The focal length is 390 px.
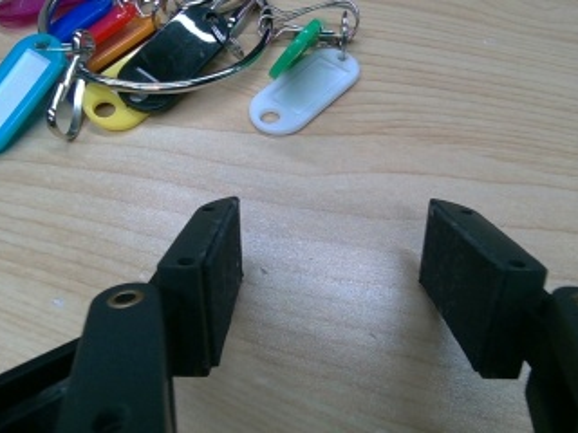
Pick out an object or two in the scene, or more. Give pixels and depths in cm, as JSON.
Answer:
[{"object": "key tags", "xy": [145, 64], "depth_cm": 13.8}]

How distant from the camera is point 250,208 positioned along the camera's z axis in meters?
0.121

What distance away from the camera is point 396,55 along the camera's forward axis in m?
0.153

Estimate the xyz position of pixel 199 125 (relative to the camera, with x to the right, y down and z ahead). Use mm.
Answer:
(-31, -32, 137)

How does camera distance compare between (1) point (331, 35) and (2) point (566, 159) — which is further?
(1) point (331, 35)

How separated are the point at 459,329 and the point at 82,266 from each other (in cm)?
9.9

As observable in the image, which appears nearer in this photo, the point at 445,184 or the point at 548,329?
the point at 548,329

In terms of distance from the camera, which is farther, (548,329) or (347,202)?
(347,202)

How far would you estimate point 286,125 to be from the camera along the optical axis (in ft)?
0.441

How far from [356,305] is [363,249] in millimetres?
17

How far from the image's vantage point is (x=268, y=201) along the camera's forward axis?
12.2 cm

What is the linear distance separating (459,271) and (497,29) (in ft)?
0.435

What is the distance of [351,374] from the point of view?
0.097m

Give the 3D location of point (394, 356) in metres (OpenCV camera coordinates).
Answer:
(0.027, 0.036, 0.099)

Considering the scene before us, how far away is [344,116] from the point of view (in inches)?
5.44

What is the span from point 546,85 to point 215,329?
15.0 centimetres

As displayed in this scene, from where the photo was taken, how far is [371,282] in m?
0.109

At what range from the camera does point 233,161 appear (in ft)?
0.423
